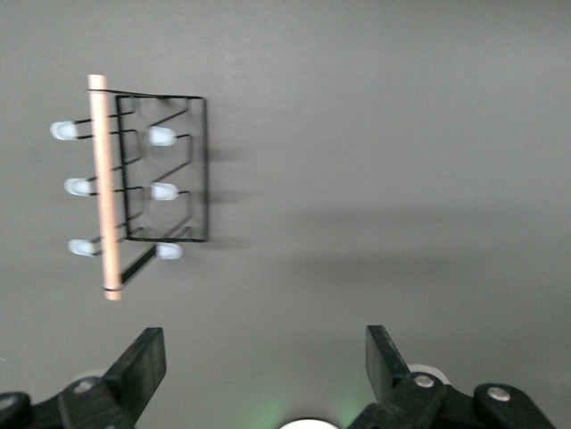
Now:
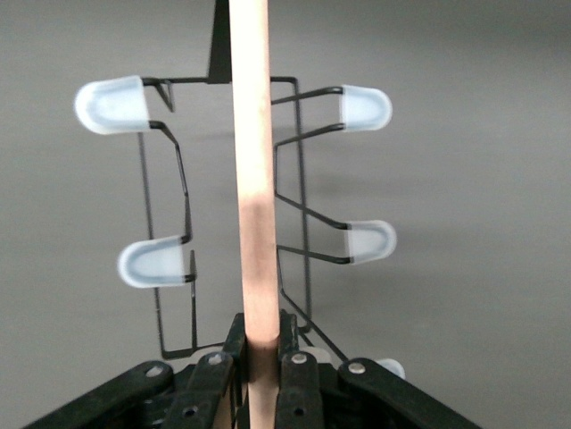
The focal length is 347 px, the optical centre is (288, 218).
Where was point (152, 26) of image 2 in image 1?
out of view
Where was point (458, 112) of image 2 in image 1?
[362, 51]
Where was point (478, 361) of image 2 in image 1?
[395, 281]
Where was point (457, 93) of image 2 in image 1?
[360, 33]
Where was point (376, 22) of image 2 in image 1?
out of view
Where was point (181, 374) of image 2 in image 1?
on the gripper
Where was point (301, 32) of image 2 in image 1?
out of view
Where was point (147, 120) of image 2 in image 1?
moved
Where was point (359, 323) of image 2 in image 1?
[286, 249]
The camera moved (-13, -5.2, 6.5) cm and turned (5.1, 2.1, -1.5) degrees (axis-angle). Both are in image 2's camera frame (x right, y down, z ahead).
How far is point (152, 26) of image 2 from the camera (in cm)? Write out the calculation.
Match in image 1: out of view, so can't triangulate
Depth by eye ≈ 42.7 cm
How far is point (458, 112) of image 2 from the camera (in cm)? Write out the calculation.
Match in image 1: (362, 51)
Lens distortion: small
Without the rotation = (362, 51) rotated by (-5.1, -2.1, 1.5) degrees = (350, 90)
Parallax in x = 350 − 458 = -108 px
Pixels from centre = 350 − 288 = 62 px
Depth = (focal length × move right − pixels from centre × move ahead) ÷ parallax = (347 × (-13) − 62 × 6.5) ÷ (-108) = (-4511 − 403) ÷ (-108) = -4914 ÷ (-108) = 45.5 cm
